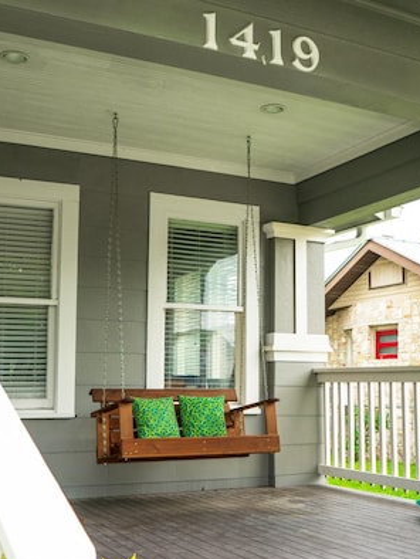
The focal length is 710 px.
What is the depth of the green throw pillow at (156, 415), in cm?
498.0
